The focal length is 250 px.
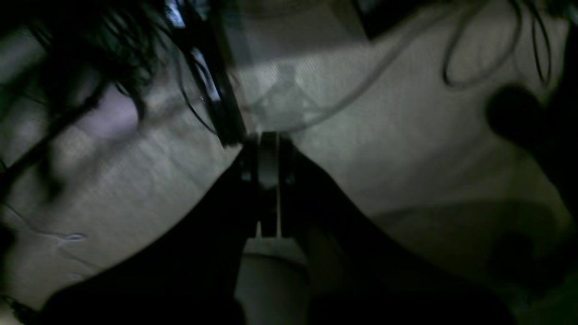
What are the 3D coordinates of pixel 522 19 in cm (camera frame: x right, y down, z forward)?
(27.1, -16.6, 28.2)

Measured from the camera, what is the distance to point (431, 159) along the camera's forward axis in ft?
1.167

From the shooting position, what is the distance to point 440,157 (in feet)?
1.164

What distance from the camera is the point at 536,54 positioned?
29.9cm

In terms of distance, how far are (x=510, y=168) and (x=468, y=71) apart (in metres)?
0.176

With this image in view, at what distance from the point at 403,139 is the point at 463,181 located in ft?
0.424

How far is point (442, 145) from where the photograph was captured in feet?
1.137

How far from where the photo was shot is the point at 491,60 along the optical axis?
0.299 m

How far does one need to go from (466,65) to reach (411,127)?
9.4 cm

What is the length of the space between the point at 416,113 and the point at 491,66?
10.2 cm

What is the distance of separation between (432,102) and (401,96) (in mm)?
44

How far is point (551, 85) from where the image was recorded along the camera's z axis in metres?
0.315

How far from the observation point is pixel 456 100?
1.047 feet

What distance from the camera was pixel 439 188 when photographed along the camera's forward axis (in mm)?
379

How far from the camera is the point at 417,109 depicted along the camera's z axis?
1.056ft

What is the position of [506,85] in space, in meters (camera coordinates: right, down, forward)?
(0.280, -0.099, 0.314)

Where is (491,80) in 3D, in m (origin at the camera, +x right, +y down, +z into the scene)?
(0.255, -0.104, 0.310)
